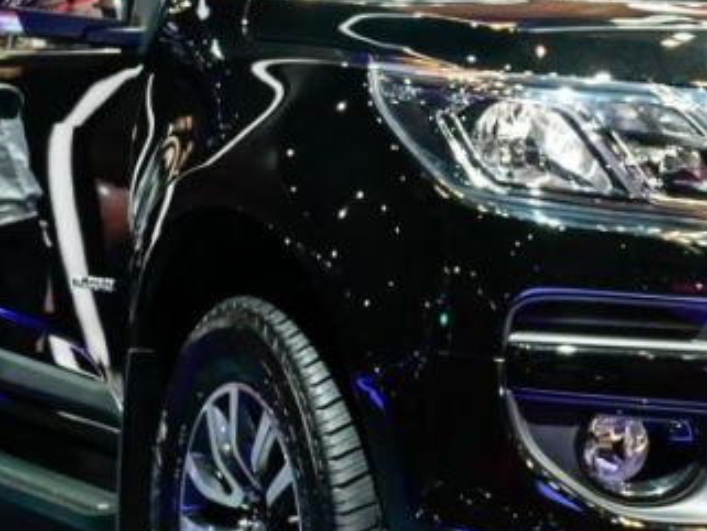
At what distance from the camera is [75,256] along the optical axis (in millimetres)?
3496

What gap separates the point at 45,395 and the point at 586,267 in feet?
5.16

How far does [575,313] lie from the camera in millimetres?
2438

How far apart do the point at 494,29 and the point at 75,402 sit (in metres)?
1.30

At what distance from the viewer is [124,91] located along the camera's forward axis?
3.32 m

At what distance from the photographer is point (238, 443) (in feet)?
9.52

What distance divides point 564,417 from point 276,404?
0.49 meters

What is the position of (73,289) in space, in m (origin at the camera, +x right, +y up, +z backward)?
(-0.50, -0.04, -3.51)

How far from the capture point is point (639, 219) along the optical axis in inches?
96.3

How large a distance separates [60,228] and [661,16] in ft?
4.16

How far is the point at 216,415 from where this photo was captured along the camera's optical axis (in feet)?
9.63

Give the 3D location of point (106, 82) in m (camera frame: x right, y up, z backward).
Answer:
(-0.43, 0.32, -3.38)

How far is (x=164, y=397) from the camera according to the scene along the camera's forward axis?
3.16 meters

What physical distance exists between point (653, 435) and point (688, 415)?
0.08 meters

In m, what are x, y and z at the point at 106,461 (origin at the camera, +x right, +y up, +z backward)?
(-0.50, -0.40, -4.01)

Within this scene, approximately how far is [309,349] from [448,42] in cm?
47

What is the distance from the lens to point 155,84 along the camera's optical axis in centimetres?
321

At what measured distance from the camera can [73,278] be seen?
11.5ft
